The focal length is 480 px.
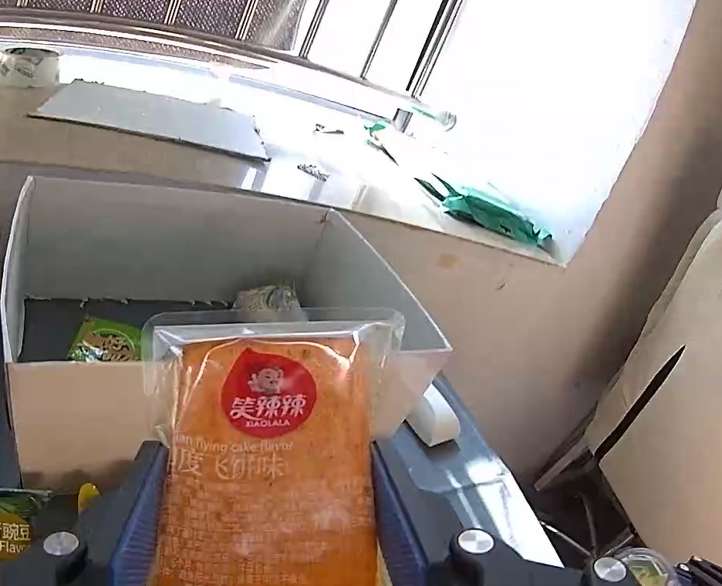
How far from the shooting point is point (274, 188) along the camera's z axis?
462 mm

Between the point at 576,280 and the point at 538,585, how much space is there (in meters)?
0.797

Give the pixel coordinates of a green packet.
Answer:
[104, 344]

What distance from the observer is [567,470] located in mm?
1396

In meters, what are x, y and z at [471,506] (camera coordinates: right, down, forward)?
(0.105, 0.186, 0.386)

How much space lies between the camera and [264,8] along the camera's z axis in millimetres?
717

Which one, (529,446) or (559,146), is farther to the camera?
(529,446)

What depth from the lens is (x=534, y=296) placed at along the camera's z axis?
752mm

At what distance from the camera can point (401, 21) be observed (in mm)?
882

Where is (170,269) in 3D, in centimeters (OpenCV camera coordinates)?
(-17.1, -2.3, 40.5)

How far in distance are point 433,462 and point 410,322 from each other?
13.8 centimetres

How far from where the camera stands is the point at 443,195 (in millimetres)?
694

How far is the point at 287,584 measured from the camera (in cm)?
8.8

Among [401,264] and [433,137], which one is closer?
[401,264]

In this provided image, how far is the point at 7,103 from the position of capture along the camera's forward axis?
1.310ft

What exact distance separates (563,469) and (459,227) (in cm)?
113.4

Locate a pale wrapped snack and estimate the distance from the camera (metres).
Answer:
(269,300), 0.432 metres

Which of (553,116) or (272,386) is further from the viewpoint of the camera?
(553,116)

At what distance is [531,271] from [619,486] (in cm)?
50.8

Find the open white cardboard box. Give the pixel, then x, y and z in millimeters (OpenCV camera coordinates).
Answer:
[62,411], at (-142, 56, 190)
